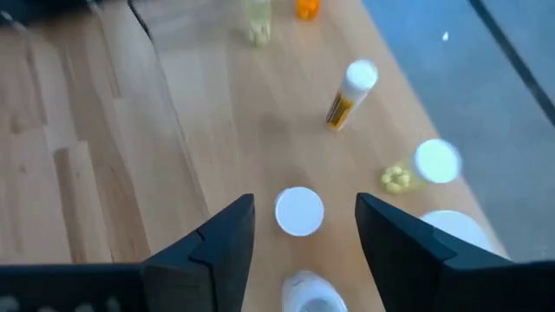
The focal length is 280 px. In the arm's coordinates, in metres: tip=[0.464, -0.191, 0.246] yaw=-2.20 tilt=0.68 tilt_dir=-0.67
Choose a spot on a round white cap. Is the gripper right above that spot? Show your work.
Round white cap: at (298, 211)
Where the gripper would land: (299, 217)
Offset right in the image ≈ 0.000 m
Offset up in the image ≈ 0.004 m
Image right, in the arm's axes = (cos(yaw), sin(yaw)) = (cos(-2.20), sin(-2.20)) = (-0.589, -0.808)
Image up, in the arm's axes = (-sin(yaw), cos(yaw)) = (0.808, -0.589)
Move = offset right · image right + offset up · image up = 0.000 · (-0.589, -0.808) + 0.004 · (0.808, -0.589) = (0.003, -0.002) m
Target = tip + move = (0.464, -0.191) + (0.003, -0.002) = (0.467, -0.193) m
Length of the move = √(0.003² + (-0.002)²) = 0.004 m
Lined up (within 0.02 m)? 0.004 < 0.02, so yes
